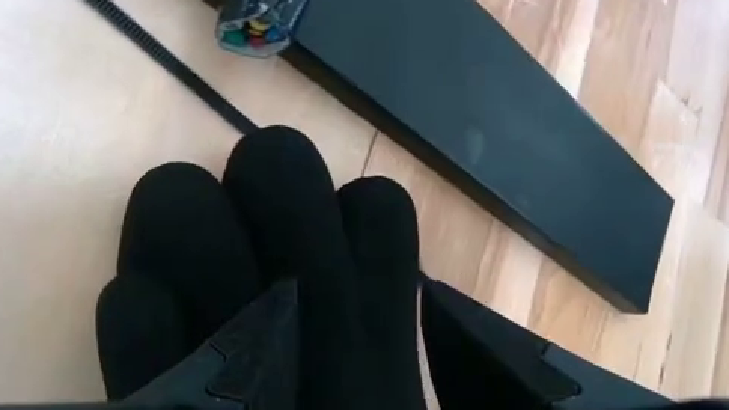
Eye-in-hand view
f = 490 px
Suppose a bug flipped the camera feed horizontally. Would the black bar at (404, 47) then show up to the right or left of the glove?
A: left
B: right

A: left

Suppose the thin dark ziptie was accidentally set down in the black bar's spot. To return it, should it go left or right in this view?
A: right
B: left

B: left

With the least rotation, the arm should get the thin dark ziptie off the edge of the image. Should the camera yaw right or left?
A: right
B: left

A: right

When the glove is dragged toward the photo's centre, which side of it leads, right or left?
A: right
B: left

A: right

After applying np.flipud to the image, which would appear higher, the black bar or the thin dark ziptie?
A: the thin dark ziptie
B: the black bar

A: the thin dark ziptie

